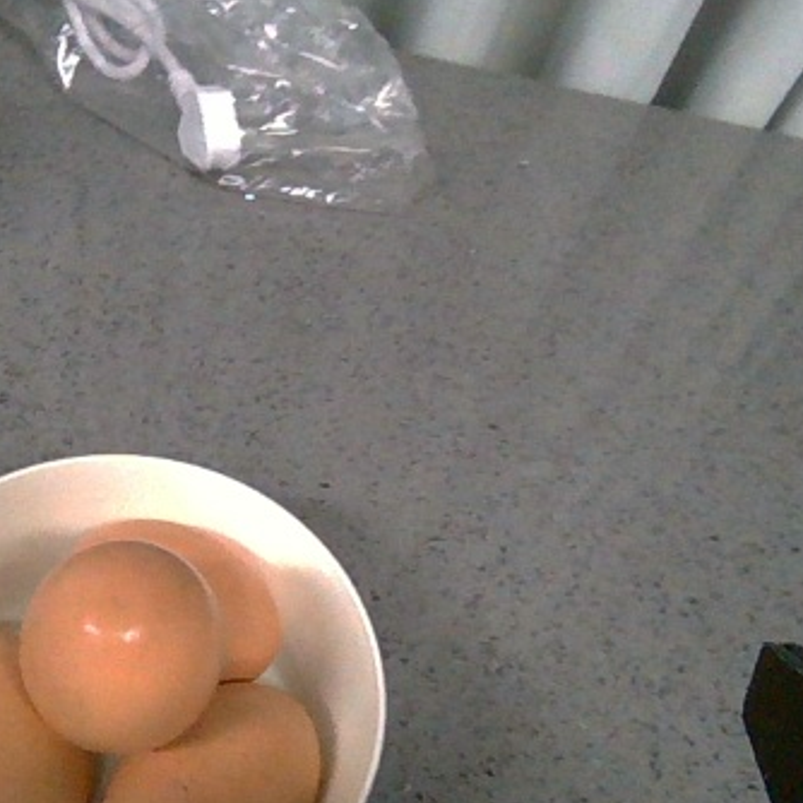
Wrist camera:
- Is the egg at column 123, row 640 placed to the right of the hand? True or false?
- False
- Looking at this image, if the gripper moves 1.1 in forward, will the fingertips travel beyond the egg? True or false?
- False
